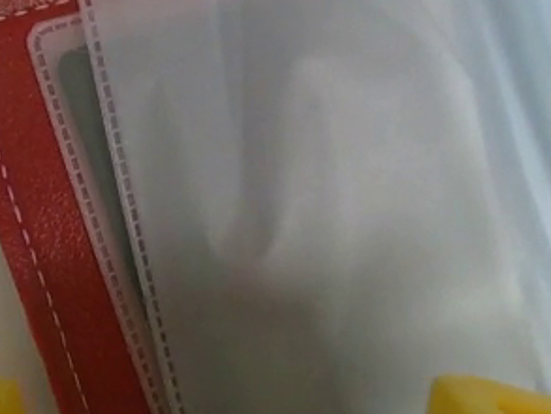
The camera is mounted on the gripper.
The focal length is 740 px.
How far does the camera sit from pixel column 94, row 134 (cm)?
Roughly 10.5 centimeters.
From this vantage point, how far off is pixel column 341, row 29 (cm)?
Roughly 11.4 centimeters.
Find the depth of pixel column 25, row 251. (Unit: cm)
Roughly 10.2 centimeters.
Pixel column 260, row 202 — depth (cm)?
Roughly 10.9 centimeters.
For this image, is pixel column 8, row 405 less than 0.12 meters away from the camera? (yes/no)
Yes.
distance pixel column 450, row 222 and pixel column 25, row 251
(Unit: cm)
Roughly 6.4 centimeters.
